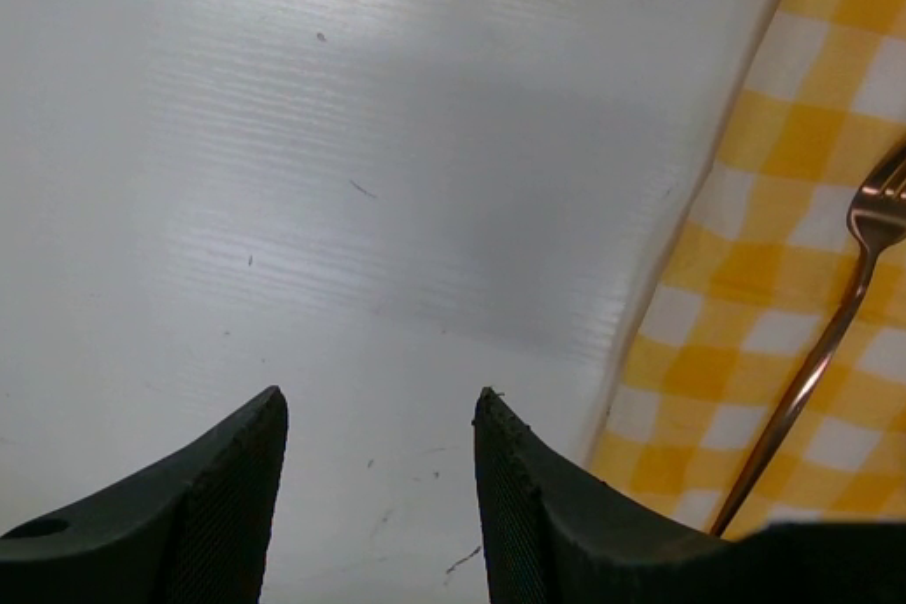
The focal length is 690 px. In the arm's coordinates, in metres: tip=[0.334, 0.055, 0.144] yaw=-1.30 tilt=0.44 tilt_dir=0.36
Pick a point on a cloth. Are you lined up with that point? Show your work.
Cloth: at (856, 60)
Where the gripper would land: (403, 218)
Offset right in the image ≈ 0.151 m
Offset up in the image ≈ 0.063 m
Image right, in the arm's axes = (cos(yaw), sin(yaw)) = (cos(-1.30), sin(-1.30)) = (0.267, -0.964)
Image up, in the arm's axes = (-sin(yaw), cos(yaw)) = (0.964, 0.267)
Move = offset right × image right + offset up × image up = 0.151 × (0.267, -0.964) + 0.063 × (0.964, 0.267) = (0.101, -0.129) m
Target = tip + move = (0.334, 0.055) + (0.101, -0.129) = (0.435, -0.074) m
Distance to move = √(0.101² + (-0.129)²) = 0.164 m
Lined up (within 0.02 m)? 0.164 ≥ 0.02, so no
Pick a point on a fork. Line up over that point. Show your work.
Fork: at (896, 193)
Where the gripper would land: (403, 218)
Offset right in the image ≈ 0.183 m
Offset up in the image ≈ 0.016 m
Image right, in the arm's axes = (cos(yaw), sin(yaw)) = (cos(-1.30), sin(-1.30)) = (0.267, -0.964)
Image up, in the arm's axes = (-sin(yaw), cos(yaw)) = (0.964, 0.267)
Move = offset right × image right + offset up × image up = 0.183 × (0.267, -0.964) + 0.016 × (0.964, 0.267) = (0.064, -0.172) m
Target = tip + move = (0.334, 0.055) + (0.064, -0.172) = (0.398, -0.117) m
Distance to move = √(0.064² + (-0.172)²) = 0.184 m
Lined up before the move (within 0.02 m)? 0.184 ≥ 0.02, so no
